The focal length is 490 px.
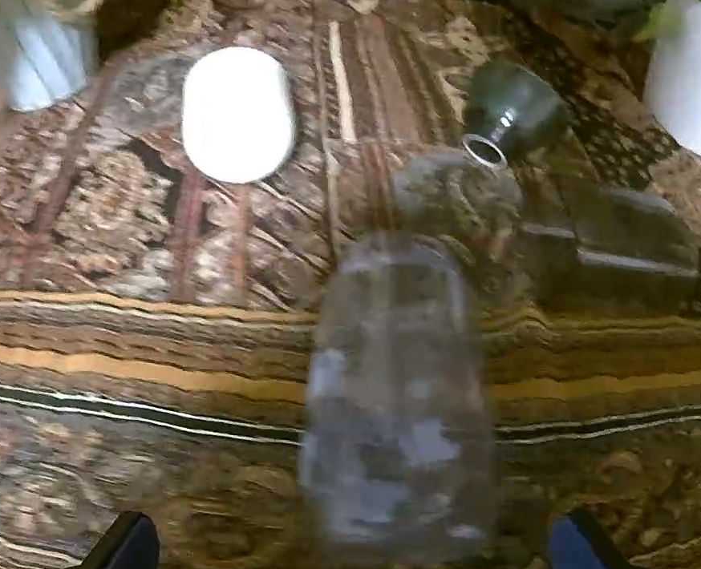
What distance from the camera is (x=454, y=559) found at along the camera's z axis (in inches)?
7.01

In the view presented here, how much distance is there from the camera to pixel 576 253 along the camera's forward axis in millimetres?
220

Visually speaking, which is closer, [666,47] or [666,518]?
[666,518]

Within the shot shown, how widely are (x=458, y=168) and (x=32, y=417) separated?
29.5cm

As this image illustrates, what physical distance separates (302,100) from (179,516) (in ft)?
0.98

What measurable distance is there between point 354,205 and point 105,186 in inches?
6.54

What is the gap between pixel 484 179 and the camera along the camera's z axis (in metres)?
0.32

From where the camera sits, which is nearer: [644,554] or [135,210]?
[644,554]

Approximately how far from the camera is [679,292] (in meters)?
0.24

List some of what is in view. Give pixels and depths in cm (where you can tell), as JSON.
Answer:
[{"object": "white cup", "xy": [237, 114], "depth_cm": 26.0}, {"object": "sunflower vase", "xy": [40, 26], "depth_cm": 30.0}, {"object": "dark glass box", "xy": [626, 234]}, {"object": "dark green cup", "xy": [513, 102], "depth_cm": 29.5}]

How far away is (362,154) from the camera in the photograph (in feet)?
1.06

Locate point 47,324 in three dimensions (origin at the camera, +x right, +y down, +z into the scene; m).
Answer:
(-0.166, 0.015, 0.234)

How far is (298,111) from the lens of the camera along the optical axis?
35.1cm

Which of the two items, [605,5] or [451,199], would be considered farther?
[605,5]

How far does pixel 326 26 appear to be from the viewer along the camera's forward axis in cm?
44.7

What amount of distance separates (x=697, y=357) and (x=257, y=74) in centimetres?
31.6

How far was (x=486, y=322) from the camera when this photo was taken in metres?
0.25

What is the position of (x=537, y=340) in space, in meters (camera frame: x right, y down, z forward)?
(0.098, 0.027, 0.244)
